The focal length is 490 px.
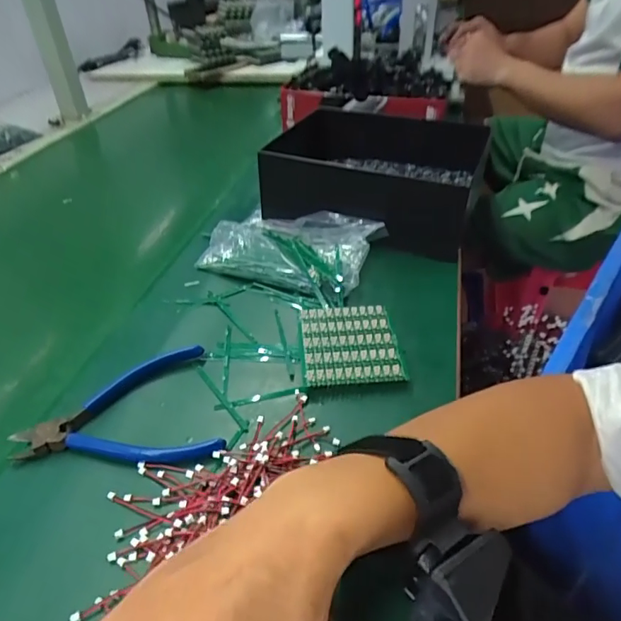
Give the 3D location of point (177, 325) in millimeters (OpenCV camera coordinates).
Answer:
(-121, 14, 444)

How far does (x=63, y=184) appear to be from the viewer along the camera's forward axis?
100.1 centimetres

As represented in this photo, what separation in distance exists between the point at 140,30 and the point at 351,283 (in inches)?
58.18

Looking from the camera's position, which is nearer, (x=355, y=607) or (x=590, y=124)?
(x=355, y=607)

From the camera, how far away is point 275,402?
0.38 m

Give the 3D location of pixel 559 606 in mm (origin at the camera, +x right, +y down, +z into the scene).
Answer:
(214, 254, 420)

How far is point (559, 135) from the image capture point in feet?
3.39

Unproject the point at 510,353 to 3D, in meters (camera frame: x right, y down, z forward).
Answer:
(0.285, 0.062, 0.697)

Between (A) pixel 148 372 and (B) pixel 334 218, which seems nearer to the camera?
(A) pixel 148 372

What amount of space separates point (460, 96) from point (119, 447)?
87.4 centimetres

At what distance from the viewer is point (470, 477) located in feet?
0.87

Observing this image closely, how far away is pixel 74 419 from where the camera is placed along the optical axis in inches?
14.01

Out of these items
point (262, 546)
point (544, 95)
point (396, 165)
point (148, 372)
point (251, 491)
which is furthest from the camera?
point (544, 95)

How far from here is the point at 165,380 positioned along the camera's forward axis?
0.40 metres

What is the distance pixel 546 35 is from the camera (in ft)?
3.77

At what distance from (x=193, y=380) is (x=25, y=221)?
74.8 centimetres

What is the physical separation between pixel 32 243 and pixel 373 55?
85.2cm

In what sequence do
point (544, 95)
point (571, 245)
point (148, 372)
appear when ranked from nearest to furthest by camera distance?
point (148, 372) → point (544, 95) → point (571, 245)

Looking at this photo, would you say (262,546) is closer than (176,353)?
Yes

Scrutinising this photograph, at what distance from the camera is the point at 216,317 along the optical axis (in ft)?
1.49

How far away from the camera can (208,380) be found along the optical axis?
15.60 inches

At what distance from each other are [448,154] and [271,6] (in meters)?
0.99

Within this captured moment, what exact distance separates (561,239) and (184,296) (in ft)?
2.66
